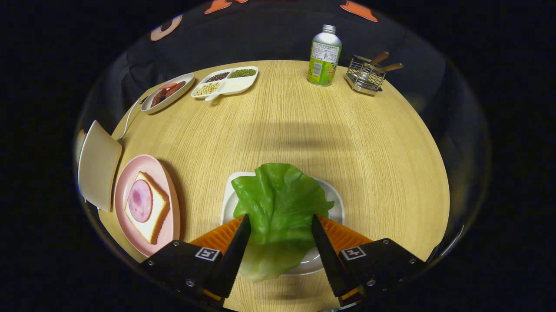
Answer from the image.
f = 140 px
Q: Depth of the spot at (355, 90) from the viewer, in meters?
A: 0.282 m
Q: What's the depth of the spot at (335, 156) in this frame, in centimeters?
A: 19.6 cm
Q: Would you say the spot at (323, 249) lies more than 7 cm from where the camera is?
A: yes
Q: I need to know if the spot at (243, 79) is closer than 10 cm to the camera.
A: no
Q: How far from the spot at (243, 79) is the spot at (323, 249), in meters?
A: 0.376 m
